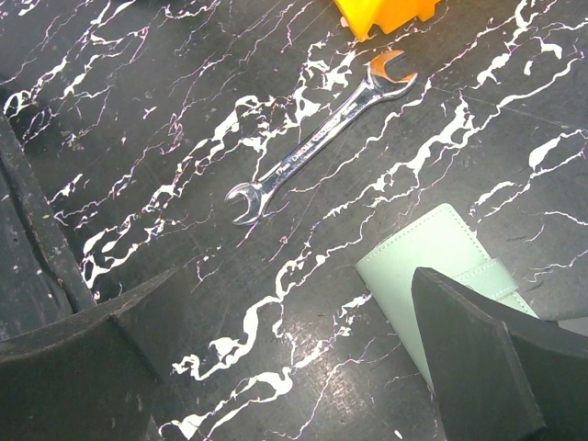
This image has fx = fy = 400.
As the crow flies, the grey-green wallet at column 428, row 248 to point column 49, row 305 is 329 mm.
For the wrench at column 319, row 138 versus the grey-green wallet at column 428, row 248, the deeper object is the wrench.
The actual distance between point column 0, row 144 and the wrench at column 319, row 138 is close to 345 mm.
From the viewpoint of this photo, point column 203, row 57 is 365 mm away.
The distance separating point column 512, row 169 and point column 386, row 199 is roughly 86 mm.
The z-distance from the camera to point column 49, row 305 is 359 mm.
